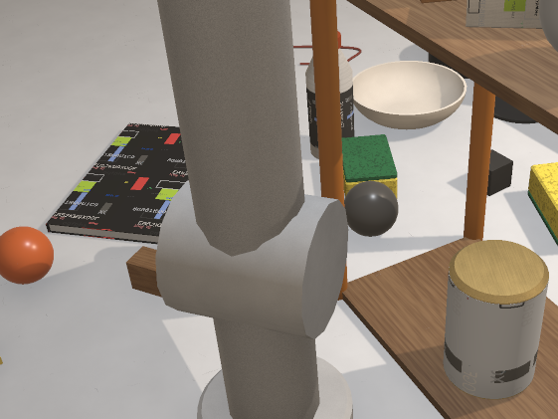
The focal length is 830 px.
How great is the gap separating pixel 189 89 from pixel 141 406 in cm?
33.4

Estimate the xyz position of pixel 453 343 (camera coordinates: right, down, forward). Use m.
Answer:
(0.136, 0.105, 0.636)

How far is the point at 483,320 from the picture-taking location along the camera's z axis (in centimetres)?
59.7

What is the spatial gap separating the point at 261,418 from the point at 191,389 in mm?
120

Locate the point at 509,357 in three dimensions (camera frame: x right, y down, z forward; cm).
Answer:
(17.5, 11.2, 61.4)

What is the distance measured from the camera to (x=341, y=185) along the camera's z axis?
0.702 metres

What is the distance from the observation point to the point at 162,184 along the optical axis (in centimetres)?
93.8

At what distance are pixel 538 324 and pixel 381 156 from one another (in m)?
0.337

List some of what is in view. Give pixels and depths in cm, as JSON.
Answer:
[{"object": "can", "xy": [493, 317], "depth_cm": 59.2}, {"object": "sponge", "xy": [368, 161], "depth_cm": 89.8}, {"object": "bowl", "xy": [408, 94], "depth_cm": 107.9}]

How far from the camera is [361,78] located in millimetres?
1065

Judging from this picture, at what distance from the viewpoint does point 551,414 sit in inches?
24.75

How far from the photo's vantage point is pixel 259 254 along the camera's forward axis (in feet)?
1.643

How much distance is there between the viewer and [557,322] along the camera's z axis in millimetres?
710

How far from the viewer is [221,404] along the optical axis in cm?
63.3

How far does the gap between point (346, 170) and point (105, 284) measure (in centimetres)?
27.7
